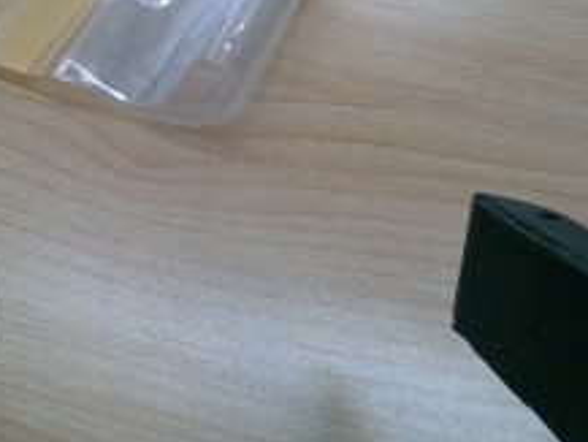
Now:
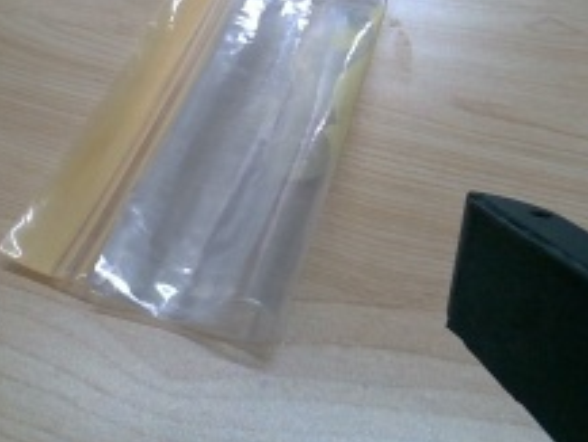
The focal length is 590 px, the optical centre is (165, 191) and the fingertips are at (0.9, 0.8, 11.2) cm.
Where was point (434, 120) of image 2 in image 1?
out of view
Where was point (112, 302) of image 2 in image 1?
[84, 97]
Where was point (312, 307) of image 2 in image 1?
[288, 106]
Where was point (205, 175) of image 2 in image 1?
out of view
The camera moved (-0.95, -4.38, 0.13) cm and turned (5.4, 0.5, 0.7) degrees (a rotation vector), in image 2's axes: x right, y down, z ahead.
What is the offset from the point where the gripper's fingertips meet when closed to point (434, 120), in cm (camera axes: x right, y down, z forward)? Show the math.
Same point in image 1: out of view, so can't triangulate
Depth ~ 22.0 cm
Right of the camera = (x - centre x) * depth / focal length = (434 - 165) * 22.0 / 590 = 10.0 cm
Down from the camera = (y - centre y) * depth / focal length = (120 - 191) * 22.0 / 590 = -2.6 cm
Offset = (right, down, depth) - fingertips = (10.0, -2.6, 22.0) - (0.9, 0.8, 11.2) = (9.1, -3.4, 10.8) cm
Would the fingertips close on that exact spot? no
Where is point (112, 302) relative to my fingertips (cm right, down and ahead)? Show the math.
Same point in image 1: (84, 97)
Lens distortion: small
Corrected for the turn = (84, 97) rotated by (-5.4, -0.5, -0.7) degrees = (79, 154)
Shift in y = 154 - 302 = -148 px
Pixels from centre = 154 - 191 = -37 px
Depth = (focal length * move down - pixels from centre * move ahead) / shift = (590 * (-4.38) - (-37) * 0.13) / (-148) = (-2584.2 - (-4.81)) / (-148) = -2579.39 / (-148) = 17.4 cm
Right of the camera = (x - centre x) * depth / focal length = (112 - 165) * 17.4 / 590 = -1.6 cm
Down from the camera = (y - centre y) * depth / focal length = (302 - 191) * 17.4 / 590 = 3.3 cm
Offset = (right, down, depth) - fingertips = (-1.6, 3.3, 17.4) - (0.9, 0.8, 11.2) = (-2.5, 2.5, 6.2) cm
Would the fingertips close on that exact spot? no
